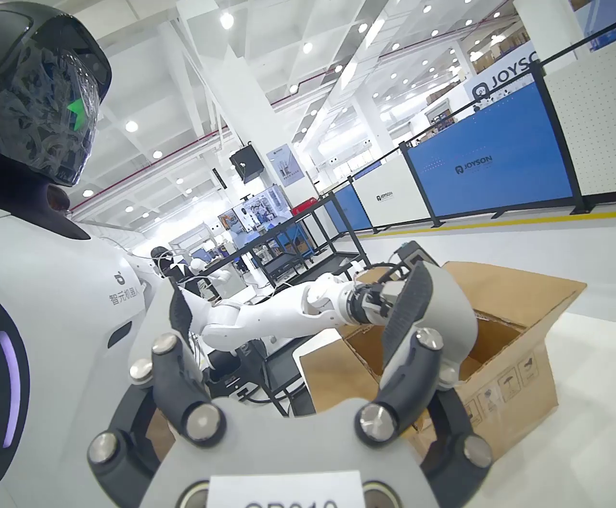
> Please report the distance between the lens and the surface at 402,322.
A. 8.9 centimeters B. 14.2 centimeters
A
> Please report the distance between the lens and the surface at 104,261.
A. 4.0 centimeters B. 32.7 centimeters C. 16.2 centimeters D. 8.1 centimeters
B
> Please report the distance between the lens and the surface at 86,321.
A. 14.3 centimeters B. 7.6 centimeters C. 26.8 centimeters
C
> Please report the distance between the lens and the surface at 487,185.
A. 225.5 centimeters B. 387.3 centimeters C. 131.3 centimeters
A
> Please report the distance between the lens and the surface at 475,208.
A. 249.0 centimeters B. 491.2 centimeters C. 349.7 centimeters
A
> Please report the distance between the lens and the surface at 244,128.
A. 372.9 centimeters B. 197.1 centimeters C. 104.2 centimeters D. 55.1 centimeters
A
